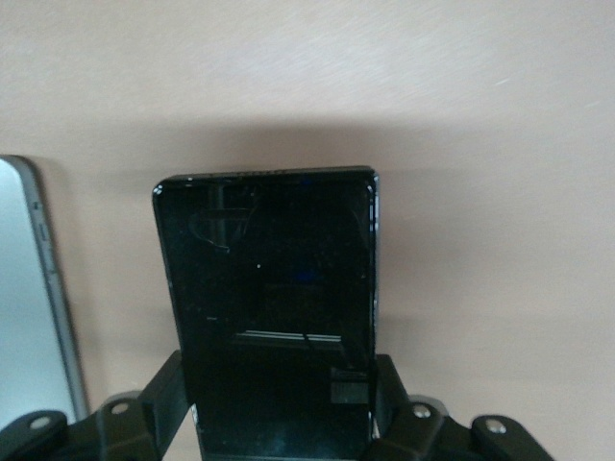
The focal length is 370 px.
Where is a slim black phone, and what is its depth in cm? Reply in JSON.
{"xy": [270, 250], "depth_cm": 12.0}
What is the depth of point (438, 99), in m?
0.145
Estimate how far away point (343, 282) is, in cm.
12.2
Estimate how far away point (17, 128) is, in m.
0.158
